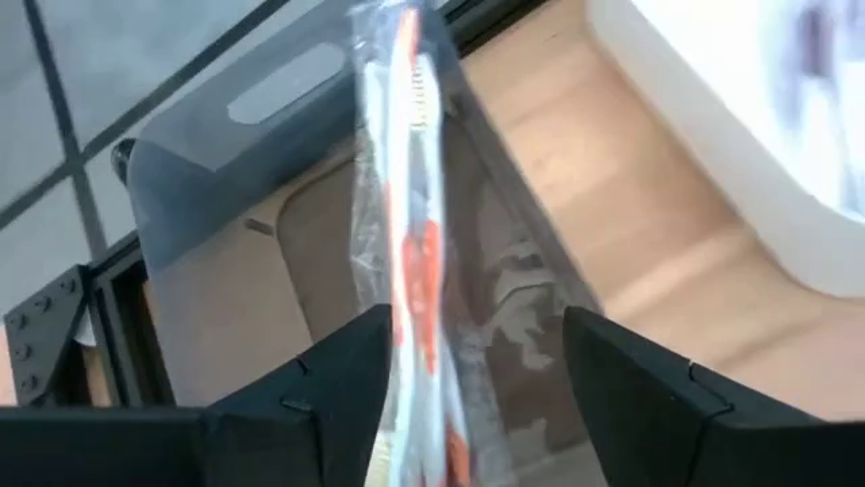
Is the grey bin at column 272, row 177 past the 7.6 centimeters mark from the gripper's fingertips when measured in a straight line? yes
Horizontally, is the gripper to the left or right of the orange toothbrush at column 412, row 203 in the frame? right
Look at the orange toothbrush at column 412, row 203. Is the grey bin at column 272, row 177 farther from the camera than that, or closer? farther
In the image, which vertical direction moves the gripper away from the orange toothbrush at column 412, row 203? down
